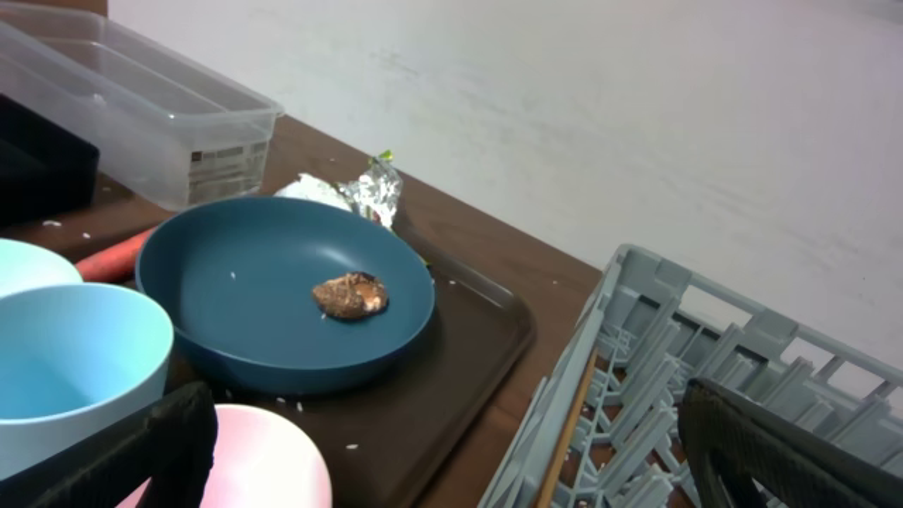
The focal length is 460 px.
Query: Moving the light-blue cup seen at [86, 332] away from the photo's centre by pulling: which side is the puller on, right or left?
Result: Left.
Query: If you ran a tape measure from the lens to each object, which of the light-blue cup seen at [86, 332] or the orange carrot seen at [107, 267] would give the larger reading?
Result: The orange carrot.
Query: Which side edge of the image, left or right, would the orange carrot seen at [107, 267] reach if pushed sideways along the longest route out?
Result: Right.
